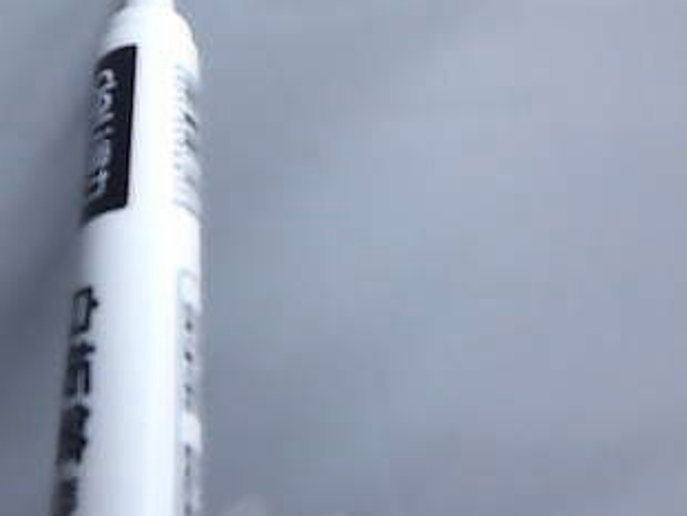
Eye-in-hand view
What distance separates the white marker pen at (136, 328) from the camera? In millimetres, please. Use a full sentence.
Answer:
The white marker pen at (136, 328) appears at a camera distance of 109 mm.
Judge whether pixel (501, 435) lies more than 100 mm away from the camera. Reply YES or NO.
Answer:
YES
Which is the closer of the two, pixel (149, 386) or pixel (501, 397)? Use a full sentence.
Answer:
Of pixel (501, 397) and pixel (149, 386), the one nearer the lens is pixel (149, 386).
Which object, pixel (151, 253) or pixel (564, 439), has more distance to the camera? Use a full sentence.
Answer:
Of pixel (151, 253) and pixel (564, 439), the one sitting further away is pixel (564, 439).
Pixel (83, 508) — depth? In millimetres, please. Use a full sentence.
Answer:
From where the picture was taken, pixel (83, 508) is about 96 mm away.
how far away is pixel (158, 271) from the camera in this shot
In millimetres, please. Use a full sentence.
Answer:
The distance from the camera to pixel (158, 271) is 115 mm.
